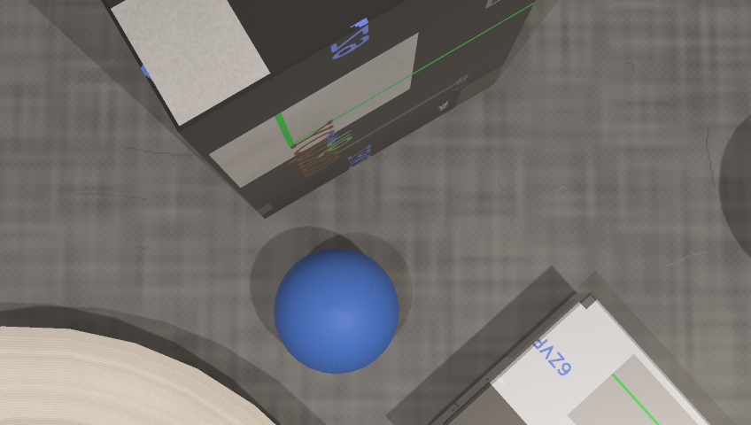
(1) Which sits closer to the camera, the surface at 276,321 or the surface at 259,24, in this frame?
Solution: The surface at 259,24.
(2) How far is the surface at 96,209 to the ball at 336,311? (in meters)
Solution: 0.098 meters.
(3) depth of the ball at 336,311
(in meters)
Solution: 0.340 meters.
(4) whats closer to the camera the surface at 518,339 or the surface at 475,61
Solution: The surface at 475,61.
